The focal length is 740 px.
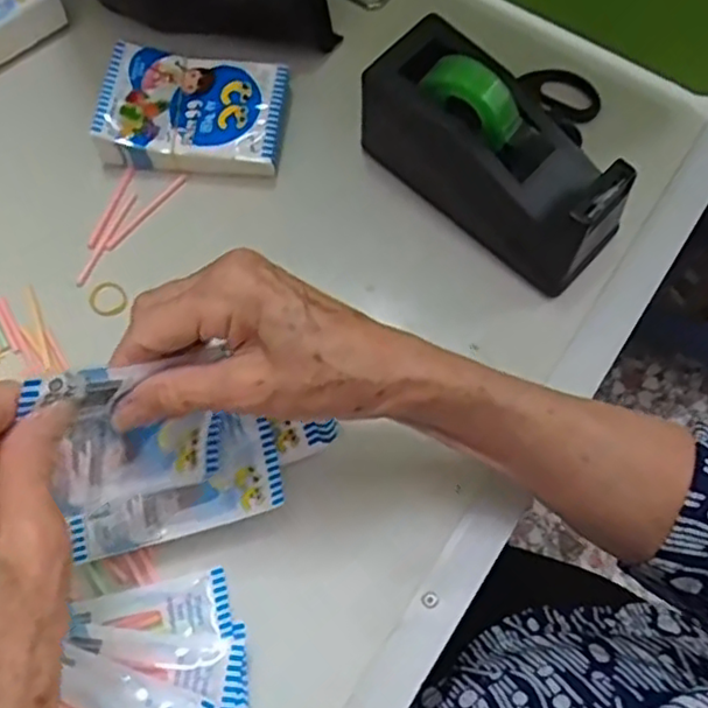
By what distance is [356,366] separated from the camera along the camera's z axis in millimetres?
284

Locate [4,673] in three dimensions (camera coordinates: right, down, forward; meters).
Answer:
(-0.102, 0.093, 0.216)

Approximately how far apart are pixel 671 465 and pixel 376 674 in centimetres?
17.1

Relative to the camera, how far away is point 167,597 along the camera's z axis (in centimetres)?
36.1

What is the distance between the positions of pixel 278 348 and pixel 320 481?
0.148 meters

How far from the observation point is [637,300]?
1.470 ft

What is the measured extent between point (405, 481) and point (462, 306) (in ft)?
0.339

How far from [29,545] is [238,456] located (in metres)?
0.143

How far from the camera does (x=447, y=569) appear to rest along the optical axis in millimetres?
372

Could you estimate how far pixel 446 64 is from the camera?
14.74 inches

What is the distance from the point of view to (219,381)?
29.0 centimetres

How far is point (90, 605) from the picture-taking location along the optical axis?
0.359 m

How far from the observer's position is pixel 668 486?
32.3 centimetres

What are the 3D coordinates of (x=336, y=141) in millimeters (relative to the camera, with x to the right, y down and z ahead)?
(-11, -132, 460)

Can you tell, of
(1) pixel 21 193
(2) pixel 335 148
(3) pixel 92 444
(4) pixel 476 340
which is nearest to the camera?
(3) pixel 92 444

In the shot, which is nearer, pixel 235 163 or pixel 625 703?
pixel 625 703

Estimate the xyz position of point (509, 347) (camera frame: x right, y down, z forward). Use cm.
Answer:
(8.7, -0.4, 41.5)

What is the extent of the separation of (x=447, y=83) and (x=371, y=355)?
16.5 centimetres

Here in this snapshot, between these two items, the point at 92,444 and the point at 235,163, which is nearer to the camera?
the point at 92,444

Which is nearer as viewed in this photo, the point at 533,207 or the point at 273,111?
the point at 533,207

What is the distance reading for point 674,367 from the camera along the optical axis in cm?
106.3

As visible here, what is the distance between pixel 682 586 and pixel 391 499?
5.89 inches

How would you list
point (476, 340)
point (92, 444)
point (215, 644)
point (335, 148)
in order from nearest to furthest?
point (92, 444) < point (215, 644) < point (476, 340) < point (335, 148)
